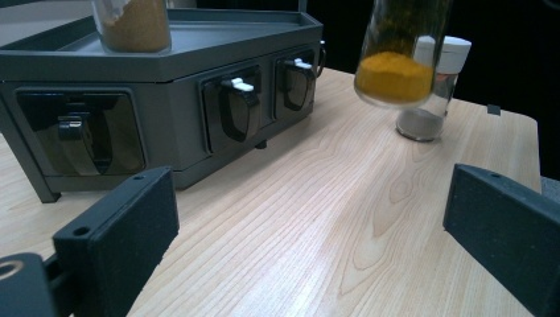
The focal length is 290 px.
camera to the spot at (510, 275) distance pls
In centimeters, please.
8.0 cm
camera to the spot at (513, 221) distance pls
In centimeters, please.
7.8 cm
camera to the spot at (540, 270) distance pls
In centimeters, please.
7.2 cm
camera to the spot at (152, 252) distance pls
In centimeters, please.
8.2 cm
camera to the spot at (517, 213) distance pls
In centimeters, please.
7.7 cm
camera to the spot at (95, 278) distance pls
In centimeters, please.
6.1 cm
